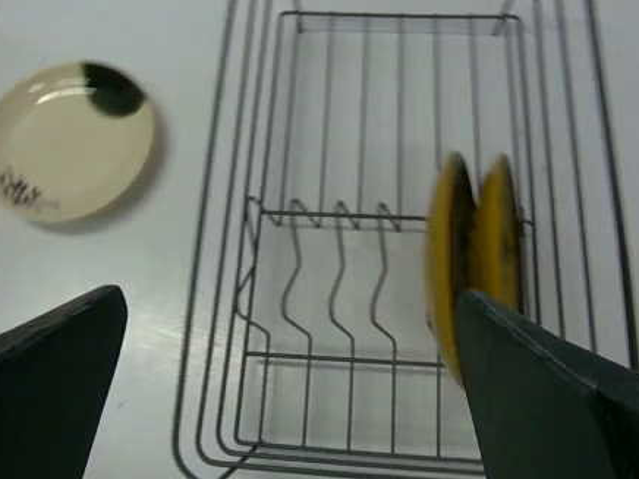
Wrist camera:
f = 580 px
In the image, going from the dish rack at (399, 35) to the cream plate at (66, 141), is the direction up or down?
=> down
Based on the image, is the cream plate at (66, 141) less than 60 millimeters across?
=> Nope
To get the dish rack at (399, 35) over to the cream plate at (66, 141), would it have to go right or left in the image?
=> left
